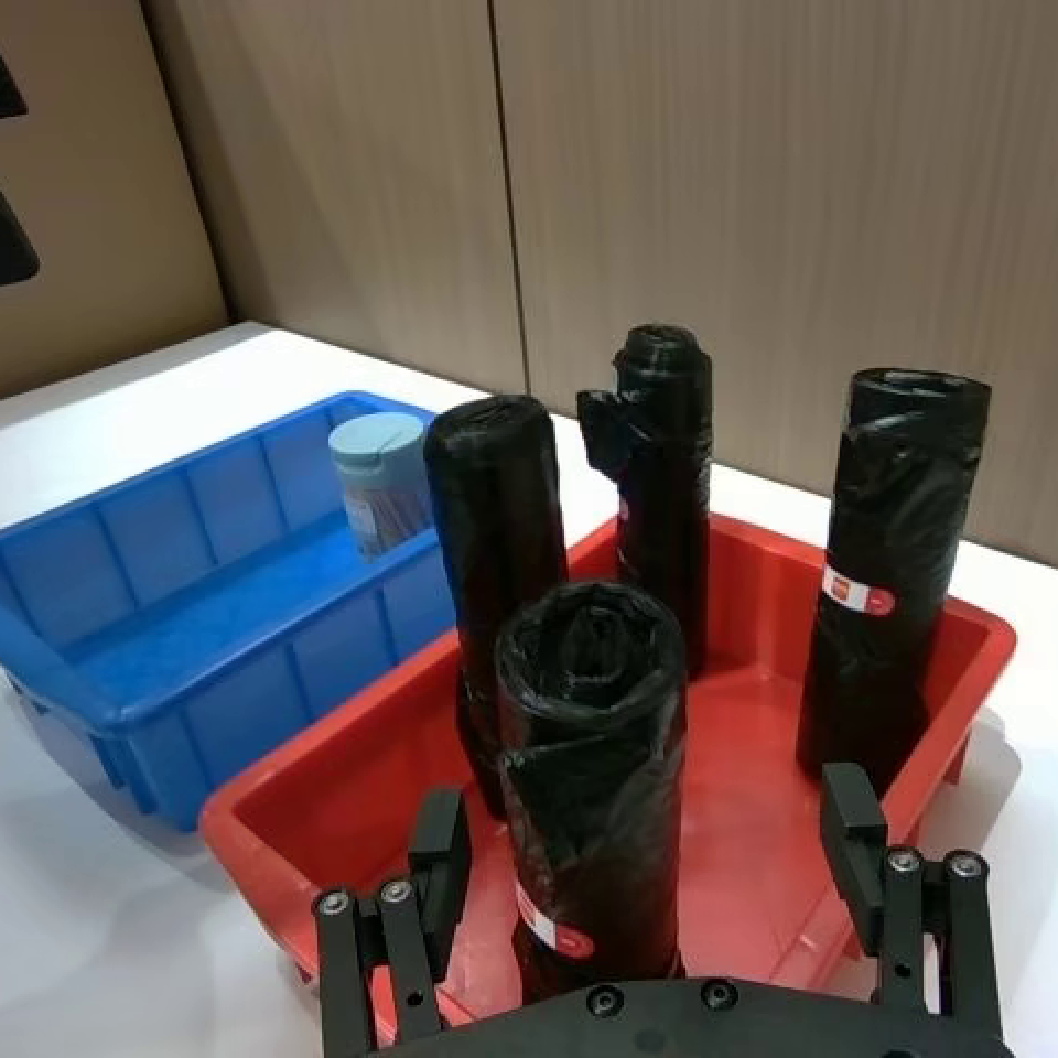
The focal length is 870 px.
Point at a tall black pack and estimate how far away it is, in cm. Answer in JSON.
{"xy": [915, 428], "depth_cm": 27.3}
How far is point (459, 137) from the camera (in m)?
0.60
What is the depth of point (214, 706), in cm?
32.3
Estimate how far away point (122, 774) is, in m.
0.33
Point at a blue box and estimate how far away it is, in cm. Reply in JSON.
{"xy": [195, 607], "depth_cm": 46.0}
